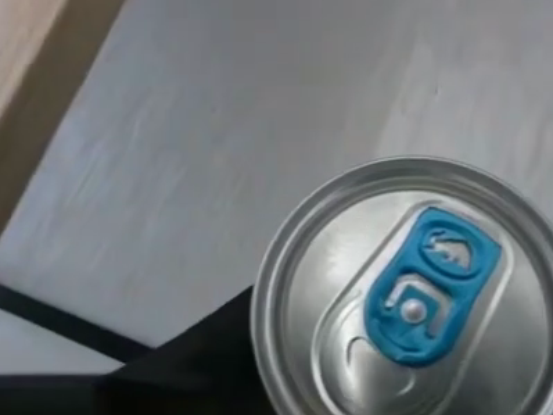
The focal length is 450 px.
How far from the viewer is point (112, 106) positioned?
27.9 centimetres

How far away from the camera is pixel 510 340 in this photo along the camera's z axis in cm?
6.5

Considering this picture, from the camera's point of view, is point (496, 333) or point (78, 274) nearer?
point (496, 333)

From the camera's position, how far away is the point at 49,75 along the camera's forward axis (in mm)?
90

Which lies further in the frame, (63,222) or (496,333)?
(63,222)

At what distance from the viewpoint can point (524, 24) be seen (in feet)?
0.70

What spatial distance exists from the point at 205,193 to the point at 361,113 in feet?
0.30

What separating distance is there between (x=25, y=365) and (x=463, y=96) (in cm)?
26.1

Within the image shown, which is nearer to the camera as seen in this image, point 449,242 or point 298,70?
point 449,242

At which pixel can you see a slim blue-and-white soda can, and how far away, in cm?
(420,306), 6.9 cm

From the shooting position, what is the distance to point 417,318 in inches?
2.69

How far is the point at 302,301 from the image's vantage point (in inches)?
2.92

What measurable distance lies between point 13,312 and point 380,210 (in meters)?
0.25

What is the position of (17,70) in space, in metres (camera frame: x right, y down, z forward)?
(-0.046, -0.025, 0.089)

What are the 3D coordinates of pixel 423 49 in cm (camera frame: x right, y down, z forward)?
(7.8, -8.4, 22.8)

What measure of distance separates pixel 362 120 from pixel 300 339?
174 millimetres

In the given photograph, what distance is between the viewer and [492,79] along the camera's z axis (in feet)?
0.69

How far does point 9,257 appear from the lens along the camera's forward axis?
0.888ft
